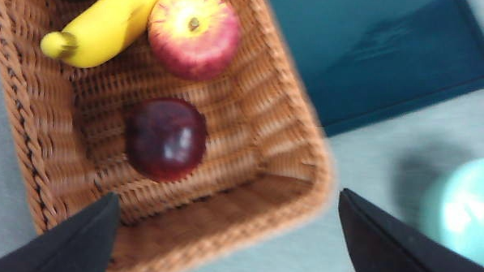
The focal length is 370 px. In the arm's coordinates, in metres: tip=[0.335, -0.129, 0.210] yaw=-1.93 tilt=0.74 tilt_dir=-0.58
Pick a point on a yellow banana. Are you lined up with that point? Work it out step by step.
Yellow banana: at (113, 22)
Going straight down, the gripper lands at: (193, 227)
Error right in the picture ≈ -0.064 m
Error up in the picture ≈ 0.143 m
Picture right, in the arm's axes = (cos(yaw), sin(yaw)) = (cos(-1.93), sin(-1.93)) = (-0.352, -0.936)
Picture up, in the arm's axes = (-sin(yaw), cos(yaw)) = (0.936, -0.352)
Move = error right * picture right + error up * picture up = -0.064 * (-0.352, -0.936) + 0.143 * (0.936, -0.352) = (0.156, 0.010) m
New position = tip + move = (0.335, -0.129) + (0.156, 0.010) = (0.491, -0.119) m
Length of the move = sqrt(0.156^2 + 0.010^2) = 0.156 m
Lined up (within 0.02 m)? 0.156 >= 0.02, so no
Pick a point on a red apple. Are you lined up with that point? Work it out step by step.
Red apple: at (194, 27)
Going straight down, the gripper lands at: (193, 227)
Error right in the picture ≈ -0.006 m
Error up in the picture ≈ 0.136 m
Picture right, in the arm's axes = (cos(yaw), sin(yaw)) = (cos(-1.93), sin(-1.93)) = (-0.352, -0.936)
Picture up, in the arm's axes = (-sin(yaw), cos(yaw)) = (0.936, -0.352)
Move = error right * picture right + error up * picture up = -0.006 * (-0.352, -0.936) + 0.136 * (0.936, -0.352) = (0.129, -0.042) m
New position = tip + move = (0.335, -0.129) + (0.129, -0.042) = (0.464, -0.171) m
Length of the move = sqrt(0.129^2 + (-0.042)^2) = 0.136 m
Lined up (within 0.02 m)? 0.136 >= 0.02, so no
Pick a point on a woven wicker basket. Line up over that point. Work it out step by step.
Woven wicker basket: at (261, 180)
Going straight down, the gripper lands at: (193, 227)
Error right in the picture ≈ 0.058 m
Error up in the picture ≈ 0.040 m
Picture right, in the arm's axes = (cos(yaw), sin(yaw)) = (cos(-1.93), sin(-1.93)) = (-0.352, -0.936)
Picture up, in the arm's axes = (-sin(yaw), cos(yaw)) = (0.936, -0.352)
Move = error right * picture right + error up * picture up = 0.058 * (-0.352, -0.936) + 0.040 * (0.936, -0.352) = (0.017, -0.068) m
New position = tip + move = (0.335, -0.129) + (0.017, -0.068) = (0.352, -0.197) m
Length of the move = sqrt(0.017^2 + (-0.068)^2) = 0.070 m
Lined up before the move (within 0.02 m)? 0.070 >= 0.02, so no
